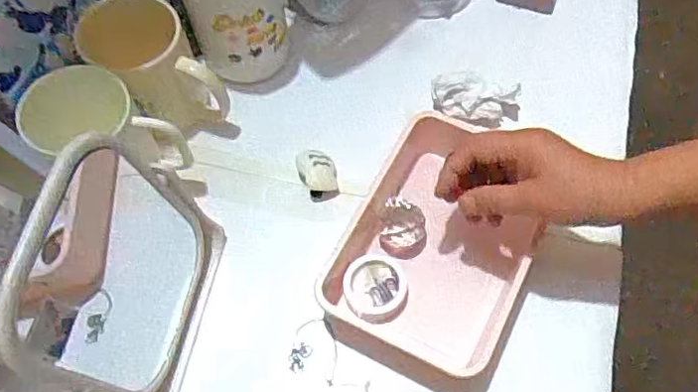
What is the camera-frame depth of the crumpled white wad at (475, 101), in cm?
57.1
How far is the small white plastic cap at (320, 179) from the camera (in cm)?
53.0
